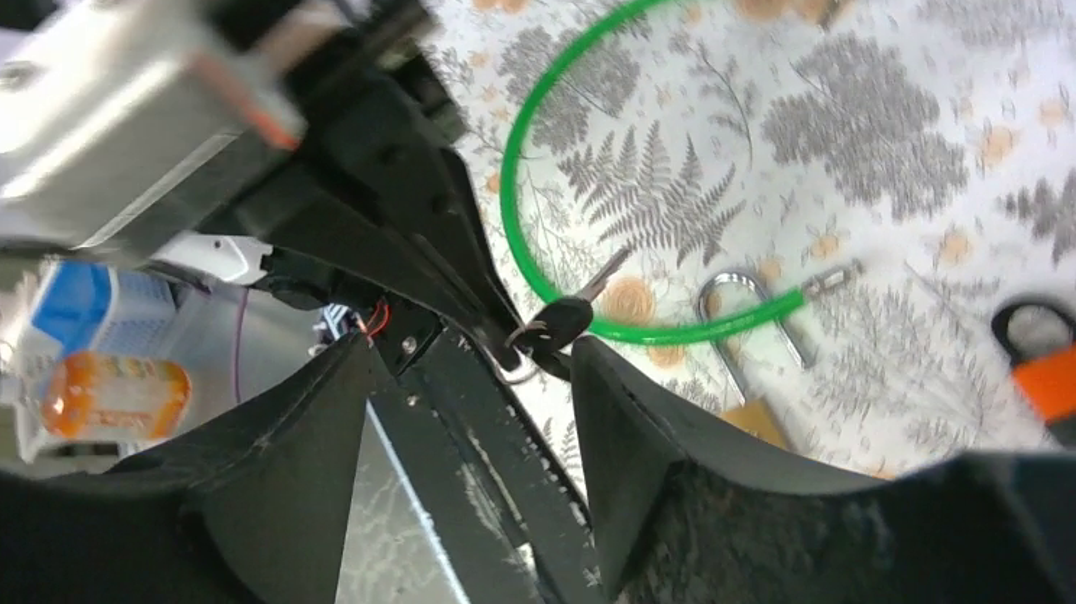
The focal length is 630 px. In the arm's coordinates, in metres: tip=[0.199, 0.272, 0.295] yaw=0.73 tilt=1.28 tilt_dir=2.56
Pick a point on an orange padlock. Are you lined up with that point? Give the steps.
Orange padlock: pixel (1047, 374)
Spot straight below the gripper: (805, 410)
Error right in the picture ≈ 0.108 m
Error up in the picture ≈ 0.008 m
Picture right, in the arm's axes = (cos(yaw), sin(yaw)) = (cos(0.73), sin(0.73)) = (0.745, 0.667)
Picture up, in the arm's axes = (-sin(yaw), cos(yaw)) = (-0.667, 0.745)
Move = error right · picture right + error up · picture up = 0.108 · (0.745, 0.667) + 0.008 · (-0.667, 0.745) = (0.075, 0.078) m
Target = tip + move = (0.199, 0.272) + (0.075, 0.078) = (0.274, 0.350) m
Length of the move = √(0.075² + 0.078²) = 0.108 m
Lined up (within 0.02 m)? 0.108 ≥ 0.02, so no
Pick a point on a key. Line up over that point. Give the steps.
Key: pixel (558, 324)
Spot straight below the gripper: (805, 410)
Error right in the picture ≈ -0.017 m
Error up in the picture ≈ 0.017 m
Picture right, in the arm's axes = (cos(yaw), sin(yaw)) = (cos(0.73), sin(0.73)) = (0.745, 0.667)
Picture up, in the arm's axes = (-sin(yaw), cos(yaw)) = (-0.667, 0.745)
Move = error right · picture right + error up · picture up = -0.017 · (0.745, 0.667) + 0.017 · (-0.667, 0.745) = (-0.024, 0.001) m
Target = tip + move = (0.199, 0.272) + (-0.024, 0.001) = (0.175, 0.273) m
Length of the move = √((-0.024)² + 0.001²) = 0.024 m
Lined up already (within 0.02 m)? 0.024 ≥ 0.02, so no
